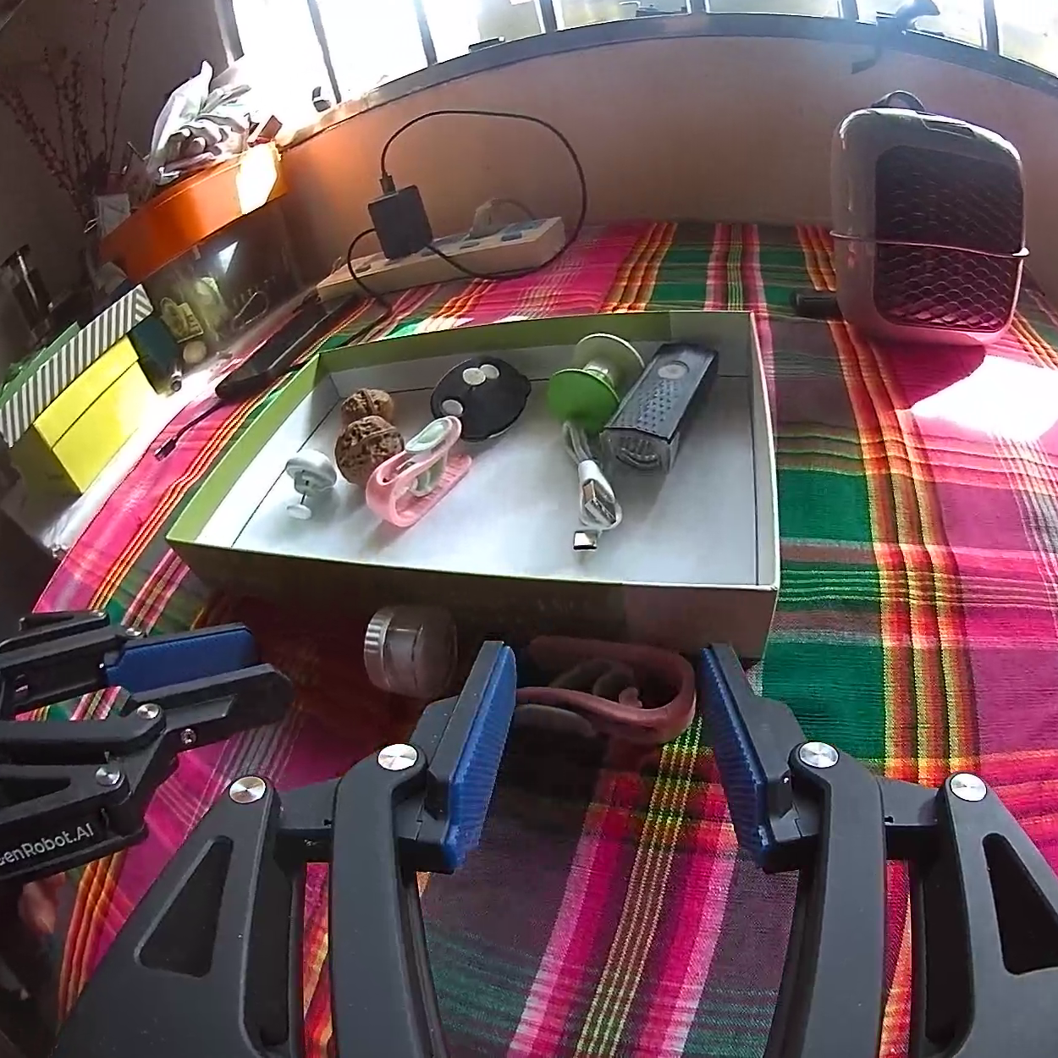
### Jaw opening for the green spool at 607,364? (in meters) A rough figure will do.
Approximately 0.02 m

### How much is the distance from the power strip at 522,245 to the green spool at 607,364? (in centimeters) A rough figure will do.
Approximately 24 cm

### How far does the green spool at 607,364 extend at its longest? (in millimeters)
Approximately 44 mm

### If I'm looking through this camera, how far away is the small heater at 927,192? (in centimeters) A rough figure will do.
Approximately 18 cm

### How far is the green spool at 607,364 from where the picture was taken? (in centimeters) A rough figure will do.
Approximately 21 cm

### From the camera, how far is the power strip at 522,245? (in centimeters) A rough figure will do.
Approximately 38 cm

